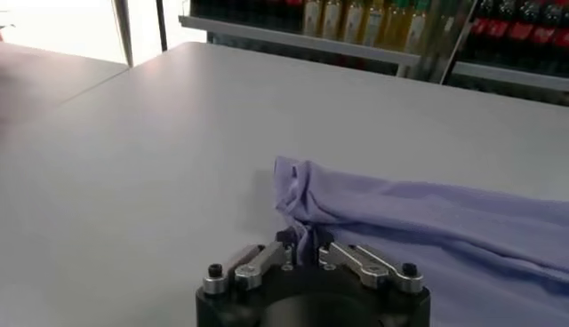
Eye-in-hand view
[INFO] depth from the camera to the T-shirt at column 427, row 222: 25.3 cm.
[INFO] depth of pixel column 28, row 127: 31.5 cm.
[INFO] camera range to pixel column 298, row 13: 103.6 cm.
